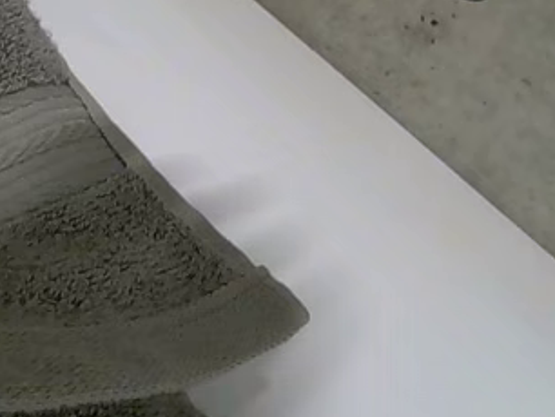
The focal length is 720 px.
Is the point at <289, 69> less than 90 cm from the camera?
yep

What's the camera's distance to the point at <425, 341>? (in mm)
314 mm

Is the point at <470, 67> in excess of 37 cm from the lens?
yep

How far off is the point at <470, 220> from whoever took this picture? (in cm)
49.5 cm

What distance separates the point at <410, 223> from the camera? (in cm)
41.6 cm

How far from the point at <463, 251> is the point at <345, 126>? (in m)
0.112 m

